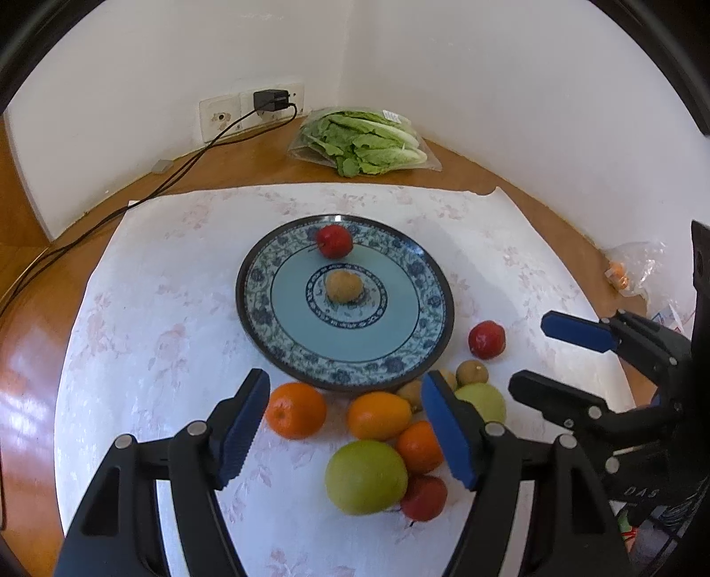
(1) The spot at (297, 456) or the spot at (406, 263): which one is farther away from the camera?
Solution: spot at (406, 263)
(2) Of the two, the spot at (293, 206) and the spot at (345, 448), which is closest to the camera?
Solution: spot at (345, 448)
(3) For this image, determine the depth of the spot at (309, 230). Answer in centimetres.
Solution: 25.2
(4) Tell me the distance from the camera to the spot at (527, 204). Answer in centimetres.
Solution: 44.1
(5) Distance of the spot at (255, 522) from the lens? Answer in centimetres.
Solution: 11.7
